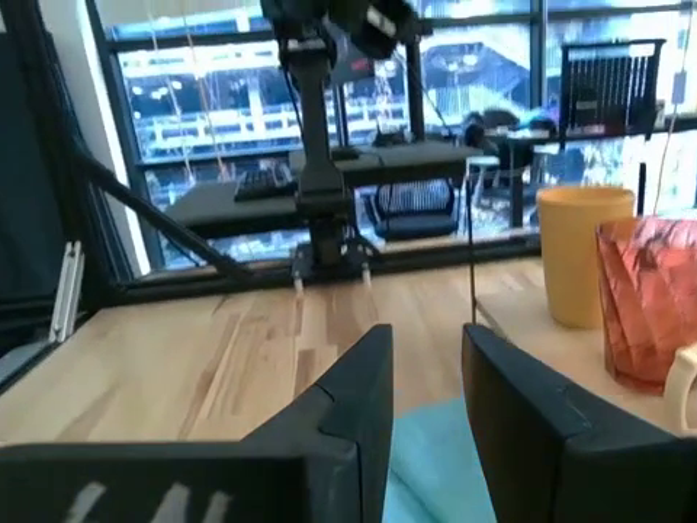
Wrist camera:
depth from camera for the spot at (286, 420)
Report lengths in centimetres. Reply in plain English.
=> The camera sees the spot at (286, 420) at a depth of 6.3 cm.
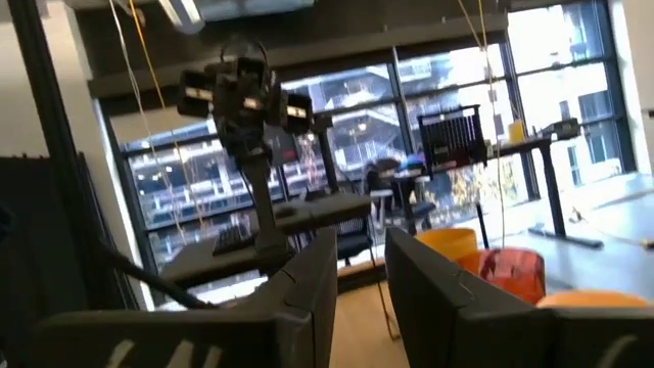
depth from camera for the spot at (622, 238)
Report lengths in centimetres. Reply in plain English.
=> The camera sees the spot at (622, 238) at a depth of 292.0 cm.
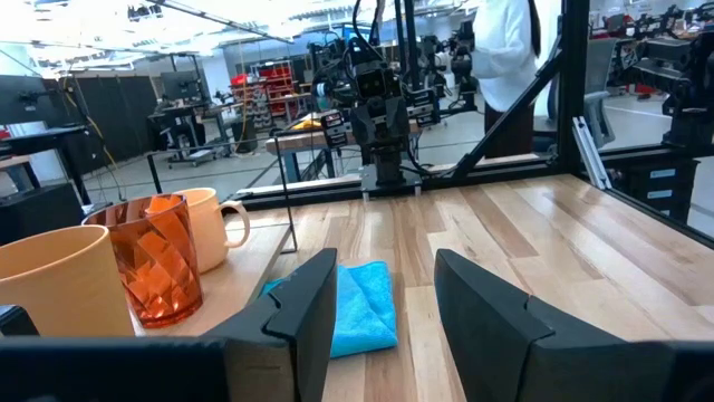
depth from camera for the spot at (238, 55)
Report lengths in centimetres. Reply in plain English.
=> The camera sees the spot at (238, 55) at a depth of 488.9 cm.
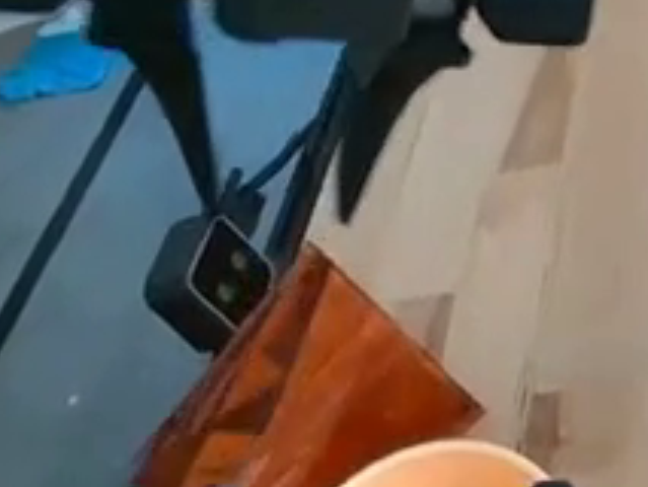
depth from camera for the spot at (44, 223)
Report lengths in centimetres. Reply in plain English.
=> The camera sees the spot at (44, 223) at a depth of 256.7 cm.
